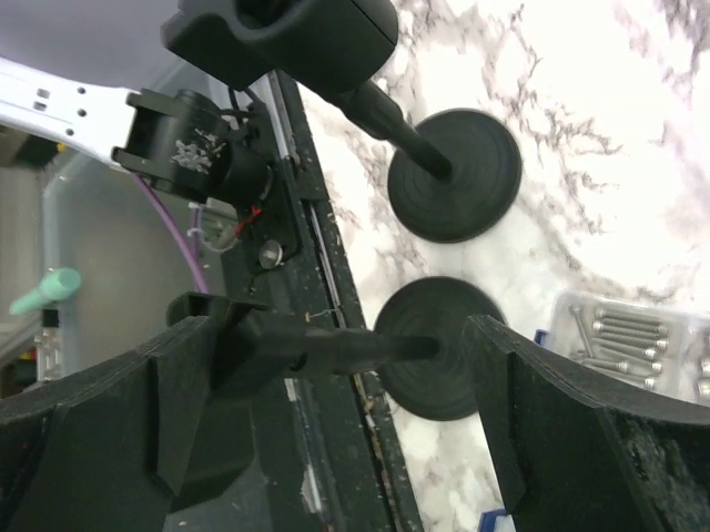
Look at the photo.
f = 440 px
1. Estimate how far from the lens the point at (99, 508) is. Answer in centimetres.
8.1 centimetres
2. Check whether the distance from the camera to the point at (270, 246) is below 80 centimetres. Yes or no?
yes
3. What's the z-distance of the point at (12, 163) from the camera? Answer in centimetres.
213.9 centimetres
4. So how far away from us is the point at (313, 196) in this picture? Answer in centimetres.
43.7 centimetres
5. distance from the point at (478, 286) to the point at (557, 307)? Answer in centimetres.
5.8 centimetres
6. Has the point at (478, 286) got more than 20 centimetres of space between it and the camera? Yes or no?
yes
